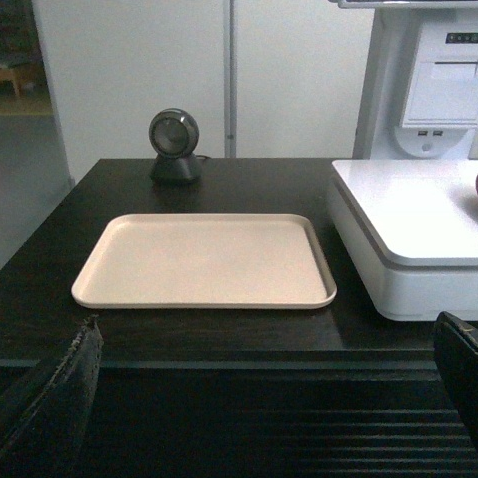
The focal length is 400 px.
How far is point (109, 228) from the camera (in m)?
0.59
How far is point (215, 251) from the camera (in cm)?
54.6
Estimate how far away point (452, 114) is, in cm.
61.1
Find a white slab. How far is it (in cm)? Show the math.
Position in the image: (240, 261)
Edges: (87, 261), (325, 261)
Size in pixels = 325 − 87 = 238 px
True size ≈ 29.9 cm
Depth = focal length × true size ÷ size in pixels = 400 × 29.9 ÷ 238 = 50.3 cm
